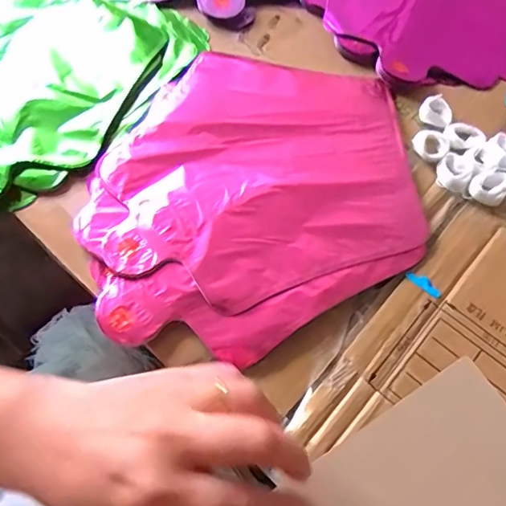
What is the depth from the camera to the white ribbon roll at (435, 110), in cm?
39.1
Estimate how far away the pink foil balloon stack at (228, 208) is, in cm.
35.6
